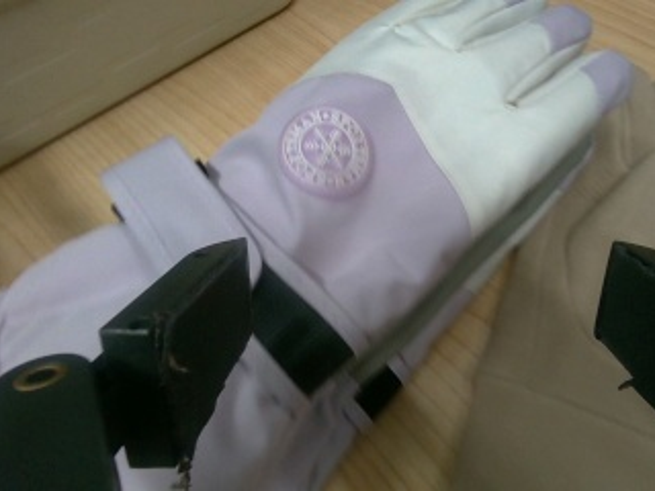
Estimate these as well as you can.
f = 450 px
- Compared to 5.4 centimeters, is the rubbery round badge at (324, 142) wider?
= no
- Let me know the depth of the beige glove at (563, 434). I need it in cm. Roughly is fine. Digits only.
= 16
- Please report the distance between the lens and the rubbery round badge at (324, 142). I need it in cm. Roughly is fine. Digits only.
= 14
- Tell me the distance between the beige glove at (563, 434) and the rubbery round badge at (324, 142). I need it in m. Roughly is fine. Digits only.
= 0.13
